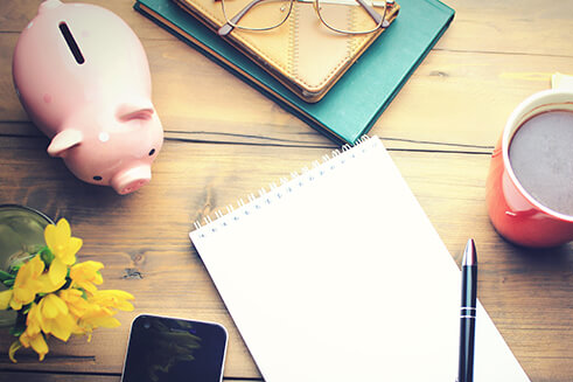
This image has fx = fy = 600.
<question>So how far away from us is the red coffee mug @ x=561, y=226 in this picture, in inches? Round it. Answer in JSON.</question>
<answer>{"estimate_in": 13}</answer>
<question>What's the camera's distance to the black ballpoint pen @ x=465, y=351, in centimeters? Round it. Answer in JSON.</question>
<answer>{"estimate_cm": 39}</answer>
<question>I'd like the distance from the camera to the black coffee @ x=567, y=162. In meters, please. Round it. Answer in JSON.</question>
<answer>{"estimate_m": 0.36}</answer>
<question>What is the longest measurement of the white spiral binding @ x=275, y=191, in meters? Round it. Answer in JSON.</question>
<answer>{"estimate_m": 0.13}</answer>
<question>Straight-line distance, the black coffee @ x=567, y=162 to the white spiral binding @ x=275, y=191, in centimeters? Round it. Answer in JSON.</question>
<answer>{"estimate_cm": 19}</answer>
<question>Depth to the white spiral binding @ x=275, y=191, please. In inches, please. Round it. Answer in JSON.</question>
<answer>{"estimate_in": 16}</answer>
